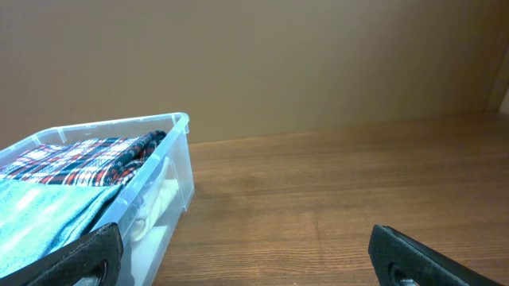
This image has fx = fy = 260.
After spinning the image half a turn, is the container at 161,179 on the right-hand side?
yes
If the left and right halves of the photo were swapped, would the part of the blue cloth at 48,211 end up in the right half?
yes
If the image were rotated by four quarter turns, would the plaid cloth at 99,162 sit on the left or right?
left
